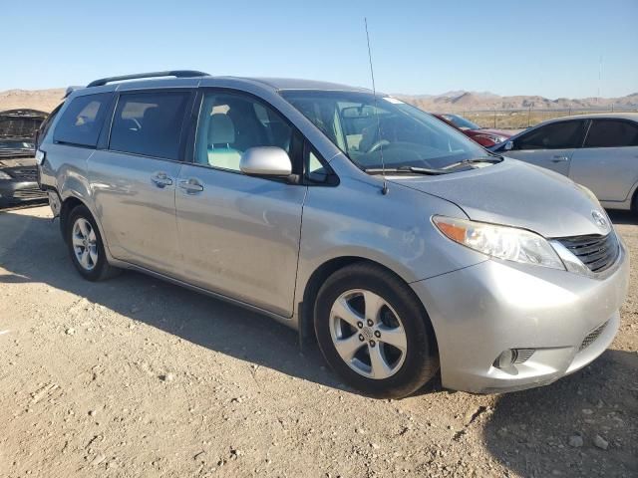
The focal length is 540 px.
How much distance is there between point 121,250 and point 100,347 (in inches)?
42.4

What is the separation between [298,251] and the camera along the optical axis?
10.4 feet

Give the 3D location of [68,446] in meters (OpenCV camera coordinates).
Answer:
(-1.24, 1.03, 2.67)

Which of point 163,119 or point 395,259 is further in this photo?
point 163,119

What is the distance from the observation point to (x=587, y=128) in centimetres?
759

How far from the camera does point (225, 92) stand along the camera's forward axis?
12.5 feet

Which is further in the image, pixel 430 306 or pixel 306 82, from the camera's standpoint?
pixel 306 82

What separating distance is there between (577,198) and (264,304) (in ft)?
6.60

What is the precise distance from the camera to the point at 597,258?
286 centimetres

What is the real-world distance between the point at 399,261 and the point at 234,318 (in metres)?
1.86

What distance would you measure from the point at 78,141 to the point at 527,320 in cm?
427

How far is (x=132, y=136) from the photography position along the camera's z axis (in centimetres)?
444

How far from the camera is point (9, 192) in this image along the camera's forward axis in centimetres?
812

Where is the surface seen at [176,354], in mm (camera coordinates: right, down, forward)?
(-956, 775, 3619)

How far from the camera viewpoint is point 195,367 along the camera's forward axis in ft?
11.2

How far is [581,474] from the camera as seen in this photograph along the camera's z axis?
237cm

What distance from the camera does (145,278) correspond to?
5.17 metres

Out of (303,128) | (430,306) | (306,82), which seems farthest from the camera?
(306,82)

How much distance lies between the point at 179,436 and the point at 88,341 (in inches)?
59.0

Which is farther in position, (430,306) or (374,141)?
(374,141)

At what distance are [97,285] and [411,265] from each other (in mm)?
3421

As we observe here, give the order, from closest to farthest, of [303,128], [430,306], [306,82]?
[430,306]
[303,128]
[306,82]

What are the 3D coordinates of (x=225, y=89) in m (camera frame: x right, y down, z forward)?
(-0.66, -1.06, 3.80)
